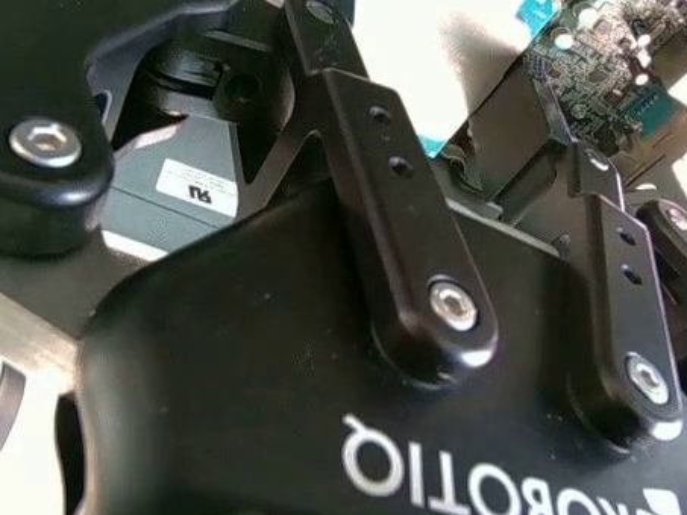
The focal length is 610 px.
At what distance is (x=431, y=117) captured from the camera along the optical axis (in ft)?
0.467

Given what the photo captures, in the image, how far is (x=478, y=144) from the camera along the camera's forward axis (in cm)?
13.8

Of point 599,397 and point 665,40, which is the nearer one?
point 599,397

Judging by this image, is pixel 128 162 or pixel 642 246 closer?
pixel 642 246

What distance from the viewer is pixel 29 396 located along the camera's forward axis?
1.115ft

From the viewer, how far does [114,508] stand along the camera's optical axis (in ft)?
0.157

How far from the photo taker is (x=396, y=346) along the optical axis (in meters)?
0.060

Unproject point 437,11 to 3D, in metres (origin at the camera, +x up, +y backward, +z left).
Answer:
(0.051, -0.122, -0.020)

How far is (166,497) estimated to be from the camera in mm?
47

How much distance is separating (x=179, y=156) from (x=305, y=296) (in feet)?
0.568

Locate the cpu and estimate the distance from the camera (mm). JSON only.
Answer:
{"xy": [448, 6], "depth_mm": 122}

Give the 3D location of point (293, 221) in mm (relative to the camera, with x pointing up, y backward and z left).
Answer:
(4, -69, 6)

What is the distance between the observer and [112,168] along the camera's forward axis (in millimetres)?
64

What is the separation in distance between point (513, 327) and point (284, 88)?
5.4 centimetres

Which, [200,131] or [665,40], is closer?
[200,131]

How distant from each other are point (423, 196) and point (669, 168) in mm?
256

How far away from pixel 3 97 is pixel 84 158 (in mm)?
11

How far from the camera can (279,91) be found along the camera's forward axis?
0.328 feet
